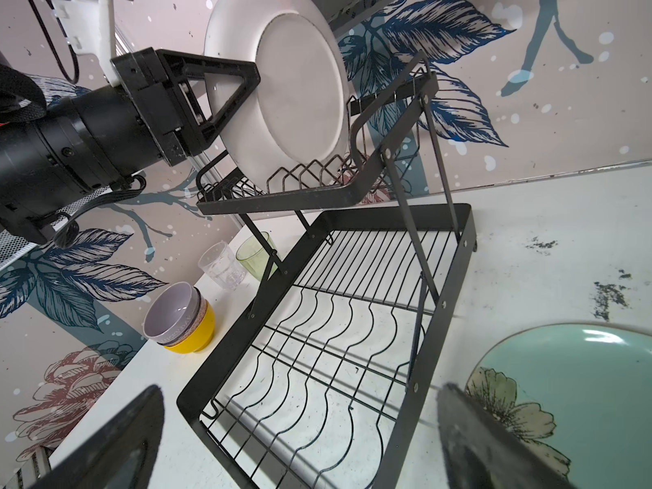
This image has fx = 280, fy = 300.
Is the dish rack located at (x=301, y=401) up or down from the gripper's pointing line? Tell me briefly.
It's down.

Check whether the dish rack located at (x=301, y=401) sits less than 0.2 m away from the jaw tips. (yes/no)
No.

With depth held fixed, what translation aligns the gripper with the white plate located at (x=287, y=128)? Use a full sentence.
In its own frame, the gripper should go toward the white plate by 0.010 m to the left and 0.058 m up.

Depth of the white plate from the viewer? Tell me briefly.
The depth of the white plate is 0.275 m.

